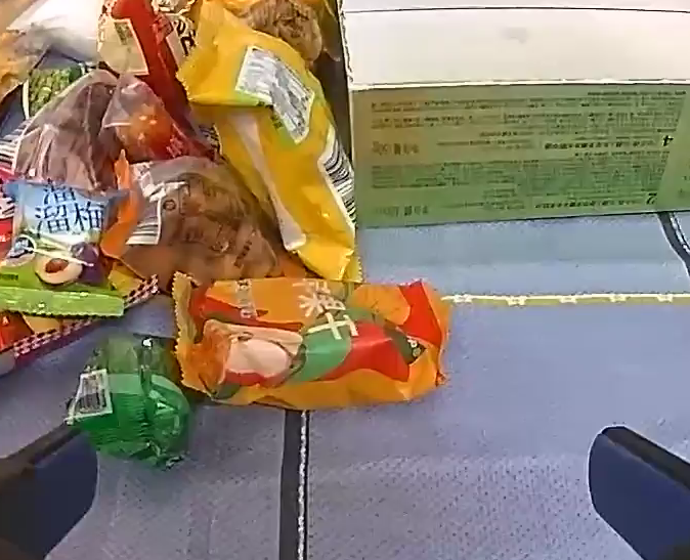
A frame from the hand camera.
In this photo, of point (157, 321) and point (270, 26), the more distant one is point (270, 26).
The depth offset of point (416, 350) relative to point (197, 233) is -0.040 m.
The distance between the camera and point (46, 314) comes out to 0.243 m.
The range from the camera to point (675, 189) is 0.309 m.
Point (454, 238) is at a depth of 0.312 m.
